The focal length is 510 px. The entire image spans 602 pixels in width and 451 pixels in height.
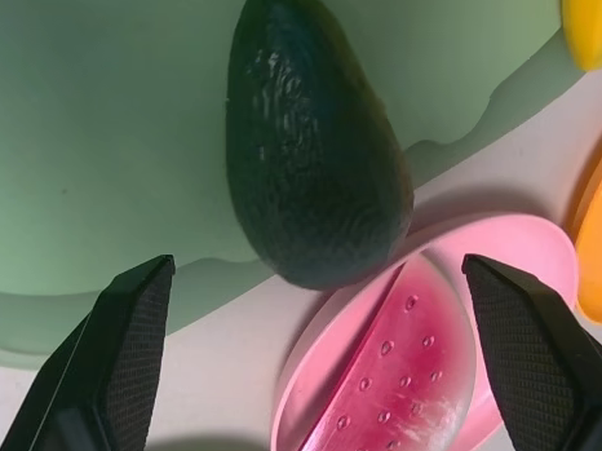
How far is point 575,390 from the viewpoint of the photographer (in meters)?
0.08

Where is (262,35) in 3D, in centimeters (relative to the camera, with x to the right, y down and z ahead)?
(-1.0, -5.0, 13.5)

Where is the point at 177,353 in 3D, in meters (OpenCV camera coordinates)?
(-0.053, 0.055, 0.215)

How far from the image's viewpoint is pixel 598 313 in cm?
32.7

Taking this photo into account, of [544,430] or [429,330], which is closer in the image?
[544,430]

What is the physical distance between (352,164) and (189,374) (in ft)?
0.43

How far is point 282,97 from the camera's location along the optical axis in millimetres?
136

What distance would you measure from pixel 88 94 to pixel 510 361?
0.453 feet

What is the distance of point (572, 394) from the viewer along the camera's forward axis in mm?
78

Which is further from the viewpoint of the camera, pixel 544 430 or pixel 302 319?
pixel 302 319

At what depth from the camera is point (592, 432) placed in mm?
75

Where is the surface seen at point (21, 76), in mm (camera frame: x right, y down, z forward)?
(-82, -44, 146)

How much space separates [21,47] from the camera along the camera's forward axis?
14.3cm

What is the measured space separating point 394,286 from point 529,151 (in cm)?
9.6

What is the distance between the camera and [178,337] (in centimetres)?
21.1

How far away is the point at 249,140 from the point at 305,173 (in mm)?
18

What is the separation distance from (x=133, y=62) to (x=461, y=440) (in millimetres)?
292

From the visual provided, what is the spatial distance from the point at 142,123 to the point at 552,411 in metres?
0.14

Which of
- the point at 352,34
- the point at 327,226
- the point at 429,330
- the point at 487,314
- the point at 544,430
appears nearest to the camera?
the point at 544,430

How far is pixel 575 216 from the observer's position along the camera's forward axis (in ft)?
0.95

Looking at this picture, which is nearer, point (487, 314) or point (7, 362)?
point (487, 314)

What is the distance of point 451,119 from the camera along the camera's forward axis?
0.728ft

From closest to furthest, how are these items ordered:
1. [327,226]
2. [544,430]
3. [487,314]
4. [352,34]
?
[544,430]
[487,314]
[327,226]
[352,34]
